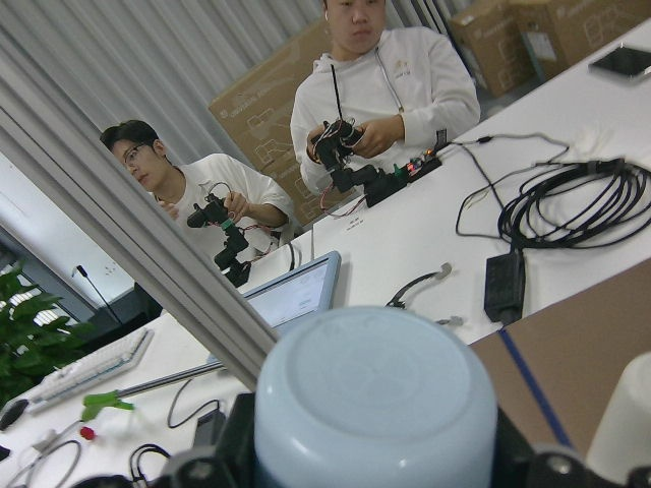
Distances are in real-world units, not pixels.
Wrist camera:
How far is the point at (603,266) located from the point at (279,353)? Roughly is fine.
Around 630 mm
Estimate how far from the lens the point at (369,51) is. Roughly is fine.
Around 1402 mm
Calculate the distance from the point at (246,209) to the point at (229,182). Roughly is fine.
Around 147 mm
How far back from the lens is the point at (246,209)? Roughly is fine.
Around 1458 mm
Compute the depth of the point at (229,182) in camera coordinates. Roughly is fine.
Around 1544 mm
Please give distance of the point at (369,51) from the point at (499,470). Roughly is fine.
Around 1429 mm
